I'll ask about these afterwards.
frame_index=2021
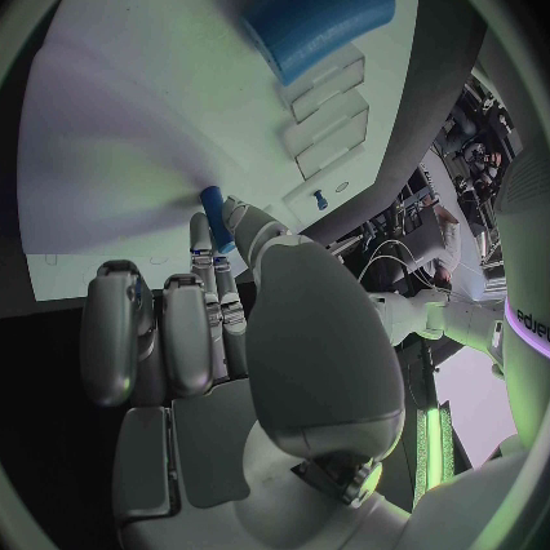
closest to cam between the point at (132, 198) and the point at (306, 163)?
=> the point at (132, 198)
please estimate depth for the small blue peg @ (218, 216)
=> 0.117 metres
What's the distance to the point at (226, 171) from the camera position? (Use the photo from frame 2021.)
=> 0.121 metres
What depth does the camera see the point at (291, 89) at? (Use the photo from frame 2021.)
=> 0.079 metres
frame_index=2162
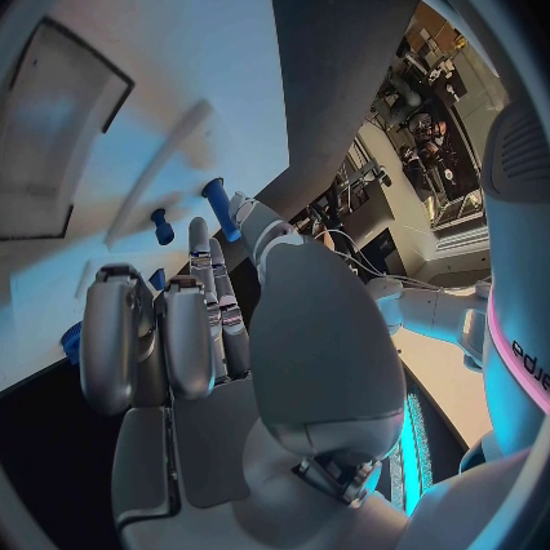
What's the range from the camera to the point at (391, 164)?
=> 2.326 metres
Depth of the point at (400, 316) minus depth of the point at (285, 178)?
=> 0.121 metres
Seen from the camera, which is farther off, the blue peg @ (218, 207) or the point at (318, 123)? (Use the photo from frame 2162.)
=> the point at (318, 123)
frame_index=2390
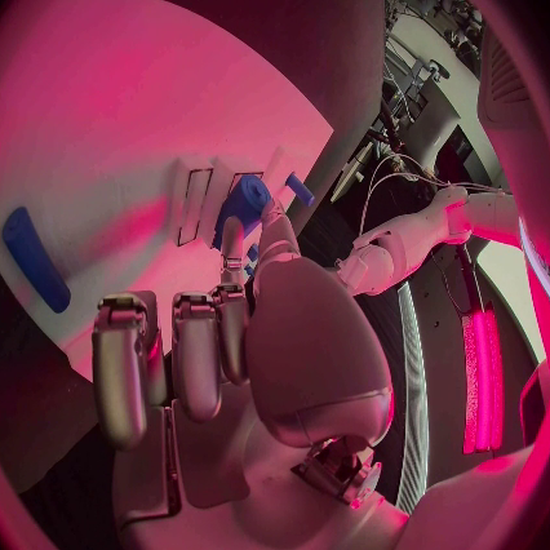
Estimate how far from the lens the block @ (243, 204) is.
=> 0.118 metres
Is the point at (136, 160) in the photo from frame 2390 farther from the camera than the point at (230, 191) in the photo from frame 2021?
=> no
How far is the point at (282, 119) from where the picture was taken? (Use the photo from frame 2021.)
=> 0.102 metres
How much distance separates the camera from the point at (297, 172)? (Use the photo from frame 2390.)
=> 0.249 metres
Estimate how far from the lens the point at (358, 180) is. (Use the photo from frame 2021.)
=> 0.245 metres
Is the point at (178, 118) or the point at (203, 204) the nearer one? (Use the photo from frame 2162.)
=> the point at (178, 118)
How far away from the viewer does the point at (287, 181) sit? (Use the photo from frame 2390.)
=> 0.228 metres
